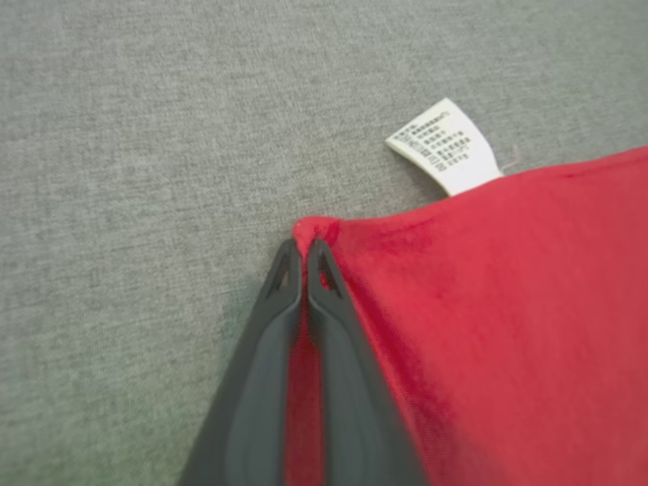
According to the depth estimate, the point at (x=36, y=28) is 96 mm from the camera.
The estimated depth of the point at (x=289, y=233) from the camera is 94 mm.
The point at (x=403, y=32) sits 126 mm from the camera.
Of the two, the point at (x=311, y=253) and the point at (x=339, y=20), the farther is the point at (x=339, y=20).
